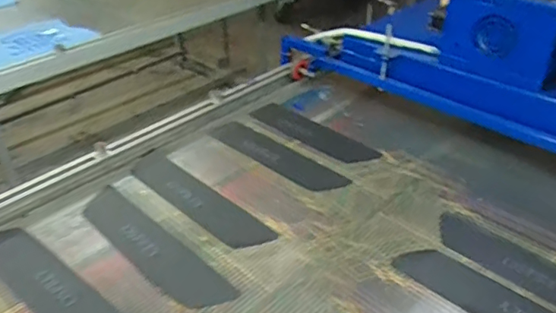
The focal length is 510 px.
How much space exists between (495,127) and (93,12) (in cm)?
198.3

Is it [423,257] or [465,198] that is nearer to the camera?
[423,257]

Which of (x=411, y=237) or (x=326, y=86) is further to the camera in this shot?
(x=326, y=86)

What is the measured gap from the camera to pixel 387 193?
1.20 meters

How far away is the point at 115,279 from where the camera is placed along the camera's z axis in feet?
3.29

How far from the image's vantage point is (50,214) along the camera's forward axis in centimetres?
119.7

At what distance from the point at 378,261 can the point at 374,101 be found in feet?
2.19

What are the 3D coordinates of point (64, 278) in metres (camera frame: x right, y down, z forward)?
(-0.424, 0.242, 1.005)

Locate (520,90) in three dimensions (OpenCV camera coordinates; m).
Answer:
(0.639, -0.175, 1.334)

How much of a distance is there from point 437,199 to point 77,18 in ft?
6.67

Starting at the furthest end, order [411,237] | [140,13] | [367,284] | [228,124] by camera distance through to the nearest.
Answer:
[140,13], [228,124], [411,237], [367,284]

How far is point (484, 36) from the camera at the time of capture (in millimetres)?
1316

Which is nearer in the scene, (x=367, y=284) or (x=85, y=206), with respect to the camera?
(x=367, y=284)

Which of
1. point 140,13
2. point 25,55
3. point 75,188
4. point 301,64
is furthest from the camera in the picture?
point 140,13

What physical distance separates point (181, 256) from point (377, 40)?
0.86m

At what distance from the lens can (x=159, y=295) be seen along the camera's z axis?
96.8 centimetres

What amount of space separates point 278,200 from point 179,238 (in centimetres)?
24.4

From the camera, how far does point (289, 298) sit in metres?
0.95

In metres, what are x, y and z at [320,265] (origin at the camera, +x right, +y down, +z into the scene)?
(0.085, 0.219, 1.016)

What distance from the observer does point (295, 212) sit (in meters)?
1.15

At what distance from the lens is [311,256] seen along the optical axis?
40.77 inches

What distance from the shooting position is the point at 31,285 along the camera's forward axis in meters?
1.00

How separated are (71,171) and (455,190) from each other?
3.134ft
